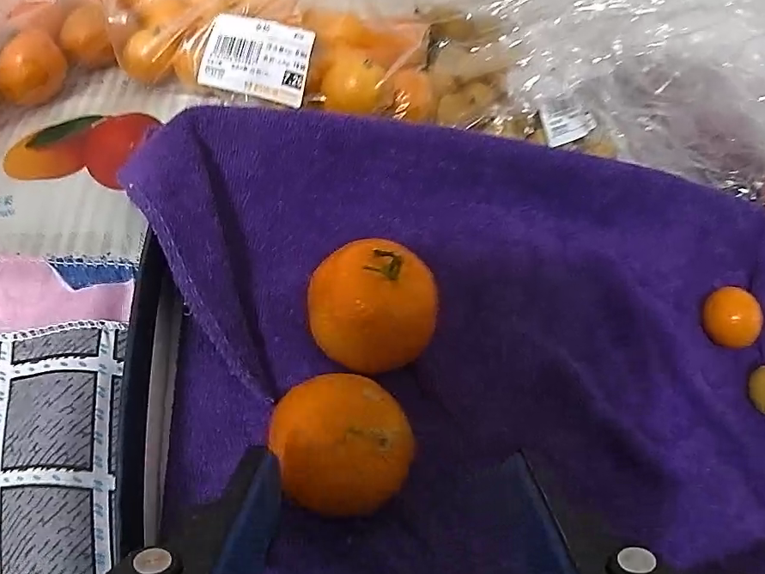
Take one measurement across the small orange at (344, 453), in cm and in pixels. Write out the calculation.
Real size ≈ 4.2 cm
Edge pixels: (318, 376), (365, 515)
Apparent size = √((365 - 318)² + (515 - 376)²) = 147 px
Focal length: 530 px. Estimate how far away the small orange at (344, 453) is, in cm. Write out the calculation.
Depth = focal length · real size / apparent size = 530 · 4.2 / 147 = 15.1 cm
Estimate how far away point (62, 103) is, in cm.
21.4
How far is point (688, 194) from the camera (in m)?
0.24
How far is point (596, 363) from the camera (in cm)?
20.8
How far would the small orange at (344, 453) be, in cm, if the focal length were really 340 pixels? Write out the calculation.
Depth = focal length · real size / apparent size = 340 · 4.2 / 147 = 9.7 cm
